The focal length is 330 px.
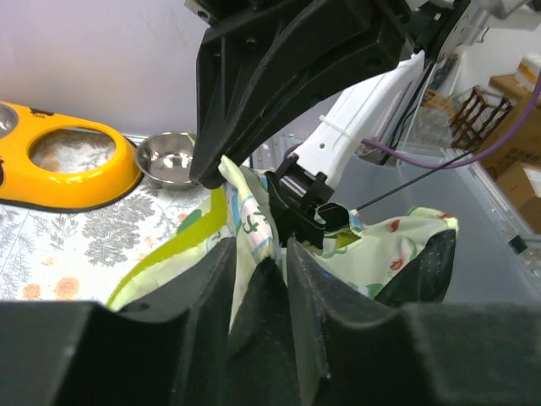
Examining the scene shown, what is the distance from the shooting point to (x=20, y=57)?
1.851 ft

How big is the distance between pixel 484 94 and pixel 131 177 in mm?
2466

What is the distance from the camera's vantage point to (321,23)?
13.0cm

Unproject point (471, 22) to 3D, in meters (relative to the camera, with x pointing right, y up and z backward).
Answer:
(0.340, 0.301, -0.536)

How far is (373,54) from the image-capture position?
14.3 centimetres

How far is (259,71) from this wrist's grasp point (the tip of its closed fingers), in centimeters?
7.9

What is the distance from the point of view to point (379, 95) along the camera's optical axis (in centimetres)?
39.9

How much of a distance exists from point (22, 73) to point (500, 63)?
268.2cm

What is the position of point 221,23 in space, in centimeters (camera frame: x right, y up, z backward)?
(-2.2, 9.6, -17.3)

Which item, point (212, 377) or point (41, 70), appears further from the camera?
point (41, 70)

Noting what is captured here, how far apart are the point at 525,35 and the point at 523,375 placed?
279.0 centimetres

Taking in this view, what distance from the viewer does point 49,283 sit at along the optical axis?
0.416m

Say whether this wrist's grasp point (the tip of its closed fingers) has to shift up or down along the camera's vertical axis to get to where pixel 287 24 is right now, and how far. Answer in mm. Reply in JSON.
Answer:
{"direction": "up", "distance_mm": 100}

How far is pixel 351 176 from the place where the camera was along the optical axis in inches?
27.41

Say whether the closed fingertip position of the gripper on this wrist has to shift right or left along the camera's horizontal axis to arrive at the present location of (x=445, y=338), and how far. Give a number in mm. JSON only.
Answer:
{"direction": "right", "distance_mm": 19}

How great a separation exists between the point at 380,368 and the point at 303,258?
0.243 ft

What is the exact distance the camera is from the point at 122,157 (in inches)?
21.32

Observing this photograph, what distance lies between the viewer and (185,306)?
0.073m

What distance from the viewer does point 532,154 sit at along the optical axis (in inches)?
71.73

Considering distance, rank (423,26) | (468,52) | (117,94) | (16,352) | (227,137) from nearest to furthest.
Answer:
(16,352), (227,137), (423,26), (117,94), (468,52)

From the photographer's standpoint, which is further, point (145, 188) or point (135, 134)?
point (135, 134)

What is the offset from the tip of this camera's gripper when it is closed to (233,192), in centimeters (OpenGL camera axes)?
(-1.4, 2.5, -2.0)

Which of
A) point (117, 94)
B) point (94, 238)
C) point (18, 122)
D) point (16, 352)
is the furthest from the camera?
point (117, 94)

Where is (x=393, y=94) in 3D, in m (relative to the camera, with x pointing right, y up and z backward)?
(0.162, 0.139, -0.411)

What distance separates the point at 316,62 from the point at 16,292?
17.51 inches

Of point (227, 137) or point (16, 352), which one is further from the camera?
point (227, 137)

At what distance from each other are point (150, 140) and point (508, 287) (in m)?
0.679
